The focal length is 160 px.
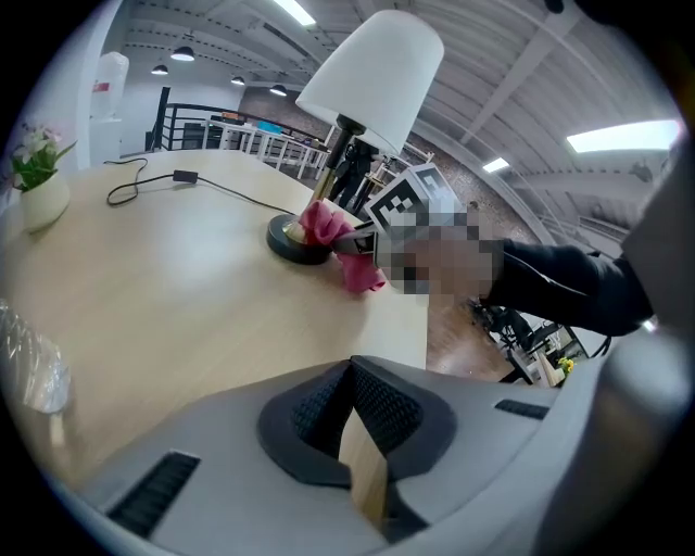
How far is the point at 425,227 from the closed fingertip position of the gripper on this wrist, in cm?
12.8

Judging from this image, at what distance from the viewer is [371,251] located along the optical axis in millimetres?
232

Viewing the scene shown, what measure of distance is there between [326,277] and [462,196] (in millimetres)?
5100

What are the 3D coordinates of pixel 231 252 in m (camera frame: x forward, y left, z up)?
(0.213, 0.174, 0.033)

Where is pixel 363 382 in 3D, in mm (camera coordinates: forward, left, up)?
(89, -9, -66)

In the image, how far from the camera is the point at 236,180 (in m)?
0.374

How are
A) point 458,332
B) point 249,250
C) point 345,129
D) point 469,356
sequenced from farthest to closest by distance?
point 458,332
point 469,356
point 249,250
point 345,129

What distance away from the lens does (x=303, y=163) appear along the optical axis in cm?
319.6

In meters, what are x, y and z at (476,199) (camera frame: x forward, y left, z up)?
(3.553, -3.466, 2.057)

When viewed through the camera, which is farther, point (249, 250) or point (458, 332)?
point (458, 332)

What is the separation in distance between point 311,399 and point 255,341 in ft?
0.388

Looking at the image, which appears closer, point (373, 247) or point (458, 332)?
point (373, 247)

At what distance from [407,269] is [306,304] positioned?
0.140m

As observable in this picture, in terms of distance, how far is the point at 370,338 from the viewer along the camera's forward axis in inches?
8.86

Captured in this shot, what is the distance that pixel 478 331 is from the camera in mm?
2069

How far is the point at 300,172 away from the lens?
3.279 metres

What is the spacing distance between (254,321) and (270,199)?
348 mm

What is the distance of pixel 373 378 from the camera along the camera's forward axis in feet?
0.266

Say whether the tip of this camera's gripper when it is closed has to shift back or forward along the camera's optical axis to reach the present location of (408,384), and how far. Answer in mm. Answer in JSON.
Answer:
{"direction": "back", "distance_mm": 44}

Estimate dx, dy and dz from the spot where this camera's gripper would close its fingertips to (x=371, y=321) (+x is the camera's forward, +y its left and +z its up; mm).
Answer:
(139, -28, -21)

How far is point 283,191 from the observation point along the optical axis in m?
0.454

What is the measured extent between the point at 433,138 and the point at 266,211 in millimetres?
5057

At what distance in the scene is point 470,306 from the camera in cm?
250.8

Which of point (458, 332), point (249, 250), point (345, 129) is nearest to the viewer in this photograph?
point (345, 129)

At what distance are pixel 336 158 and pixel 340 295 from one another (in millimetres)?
212

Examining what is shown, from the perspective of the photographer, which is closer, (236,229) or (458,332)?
(236,229)

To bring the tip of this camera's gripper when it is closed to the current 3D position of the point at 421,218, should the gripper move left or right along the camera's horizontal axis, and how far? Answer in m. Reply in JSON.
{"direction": "right", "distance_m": 0.064}
